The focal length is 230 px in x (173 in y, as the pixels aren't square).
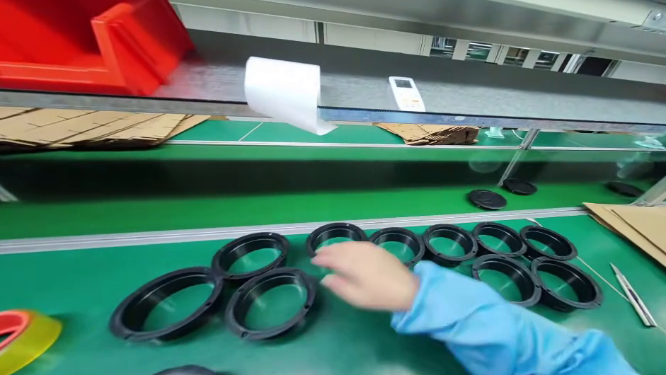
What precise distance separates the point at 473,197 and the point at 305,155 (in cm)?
85.0

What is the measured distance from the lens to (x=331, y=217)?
4.716ft

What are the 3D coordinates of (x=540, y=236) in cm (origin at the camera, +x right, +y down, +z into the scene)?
(51.7, 17.3, 46.9)

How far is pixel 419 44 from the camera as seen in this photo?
1.802 m

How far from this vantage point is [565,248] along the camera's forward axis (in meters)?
0.425

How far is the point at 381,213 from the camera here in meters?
1.410

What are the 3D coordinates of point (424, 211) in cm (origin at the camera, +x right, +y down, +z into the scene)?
(57.4, 20.5, 136.0)

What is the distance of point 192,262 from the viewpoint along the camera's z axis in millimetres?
919

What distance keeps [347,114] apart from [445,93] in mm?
251

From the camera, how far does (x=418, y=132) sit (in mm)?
1142

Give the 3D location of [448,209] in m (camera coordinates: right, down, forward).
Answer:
(0.728, 0.196, 1.339)

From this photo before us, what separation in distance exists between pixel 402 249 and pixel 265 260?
290 mm

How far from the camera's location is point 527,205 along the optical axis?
612 mm

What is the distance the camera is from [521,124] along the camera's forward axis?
36.3cm

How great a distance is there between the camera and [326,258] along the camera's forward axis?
342mm
